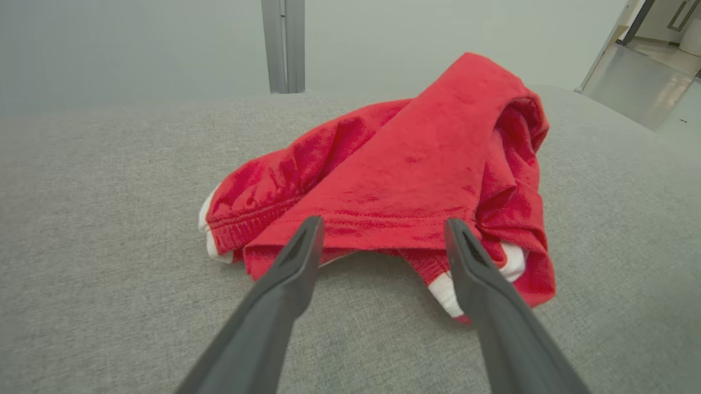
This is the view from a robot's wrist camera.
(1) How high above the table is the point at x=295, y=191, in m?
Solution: 0.042 meters
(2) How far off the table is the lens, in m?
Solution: 0.158 meters
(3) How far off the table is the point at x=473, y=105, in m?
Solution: 0.092 meters
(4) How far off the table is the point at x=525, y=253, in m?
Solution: 0.044 meters
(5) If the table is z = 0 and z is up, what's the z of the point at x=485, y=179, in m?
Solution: 0.071 meters
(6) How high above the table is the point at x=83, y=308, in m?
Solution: 0.000 meters
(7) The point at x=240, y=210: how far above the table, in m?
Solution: 0.042 meters
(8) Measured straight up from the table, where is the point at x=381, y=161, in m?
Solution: 0.065 meters
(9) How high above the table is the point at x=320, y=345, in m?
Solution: 0.000 meters
